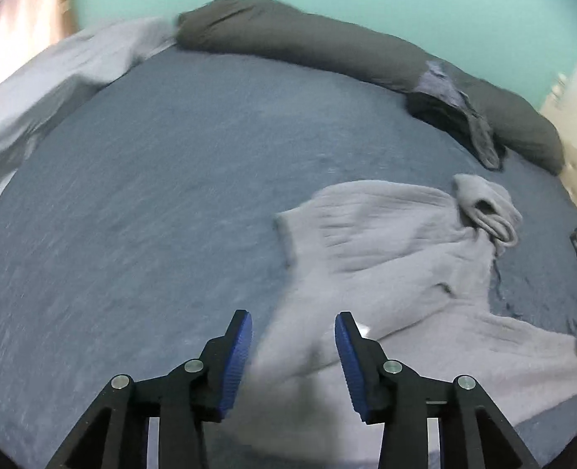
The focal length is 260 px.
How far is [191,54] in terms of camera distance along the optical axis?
2.265ft

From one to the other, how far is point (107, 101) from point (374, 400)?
745 millimetres

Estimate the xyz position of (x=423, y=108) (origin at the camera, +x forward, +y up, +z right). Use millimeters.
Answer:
(628, 383, 402)

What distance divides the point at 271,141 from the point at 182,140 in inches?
6.03

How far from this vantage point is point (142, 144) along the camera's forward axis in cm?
37.5

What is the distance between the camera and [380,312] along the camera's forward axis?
0.797 feet

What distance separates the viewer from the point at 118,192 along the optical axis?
0.303 m

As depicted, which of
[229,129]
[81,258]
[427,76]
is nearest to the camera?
[81,258]

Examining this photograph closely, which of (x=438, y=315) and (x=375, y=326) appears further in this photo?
(x=438, y=315)

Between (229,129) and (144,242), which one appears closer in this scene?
(144,242)

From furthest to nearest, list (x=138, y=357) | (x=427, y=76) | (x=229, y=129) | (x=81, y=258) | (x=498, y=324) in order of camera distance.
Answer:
(x=427, y=76)
(x=229, y=129)
(x=498, y=324)
(x=81, y=258)
(x=138, y=357)

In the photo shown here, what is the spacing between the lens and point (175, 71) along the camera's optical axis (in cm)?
59.3

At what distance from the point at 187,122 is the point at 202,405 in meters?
0.485

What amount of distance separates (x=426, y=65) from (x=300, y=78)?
48.0cm

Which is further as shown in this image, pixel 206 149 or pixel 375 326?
pixel 206 149

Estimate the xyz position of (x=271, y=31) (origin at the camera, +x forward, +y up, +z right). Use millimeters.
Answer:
(652, 671, -58)

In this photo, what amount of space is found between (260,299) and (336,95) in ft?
1.917

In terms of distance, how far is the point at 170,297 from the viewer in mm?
234

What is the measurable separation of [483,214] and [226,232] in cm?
41.8

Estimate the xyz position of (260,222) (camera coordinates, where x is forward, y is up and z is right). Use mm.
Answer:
(309, 15, -33)

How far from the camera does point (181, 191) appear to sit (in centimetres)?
32.0

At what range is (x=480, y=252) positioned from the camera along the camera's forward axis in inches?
12.53

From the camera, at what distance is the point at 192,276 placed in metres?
0.252
